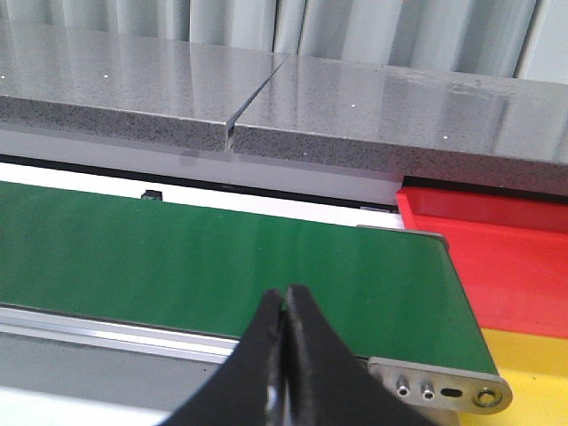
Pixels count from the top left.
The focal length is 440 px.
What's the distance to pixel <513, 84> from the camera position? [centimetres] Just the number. 95.5
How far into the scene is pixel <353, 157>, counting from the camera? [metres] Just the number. 0.526
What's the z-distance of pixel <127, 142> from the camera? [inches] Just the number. 22.3
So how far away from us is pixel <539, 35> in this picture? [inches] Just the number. 40.5
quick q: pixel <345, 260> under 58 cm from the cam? yep
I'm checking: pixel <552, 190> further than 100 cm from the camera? nope
